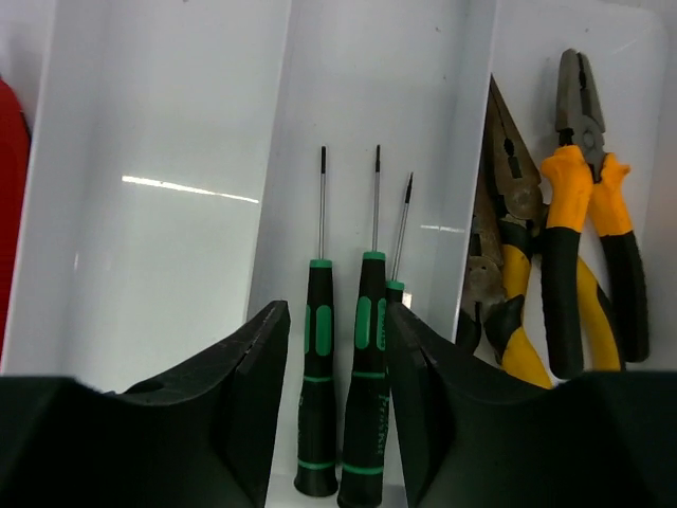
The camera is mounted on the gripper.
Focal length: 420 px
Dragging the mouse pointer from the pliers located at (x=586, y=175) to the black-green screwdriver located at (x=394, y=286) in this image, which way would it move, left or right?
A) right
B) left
B) left
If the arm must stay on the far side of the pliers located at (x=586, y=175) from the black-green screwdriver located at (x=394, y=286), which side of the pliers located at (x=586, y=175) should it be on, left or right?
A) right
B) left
A) right
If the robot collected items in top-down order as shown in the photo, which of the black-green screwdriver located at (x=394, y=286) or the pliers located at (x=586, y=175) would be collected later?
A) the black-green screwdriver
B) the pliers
A) the black-green screwdriver
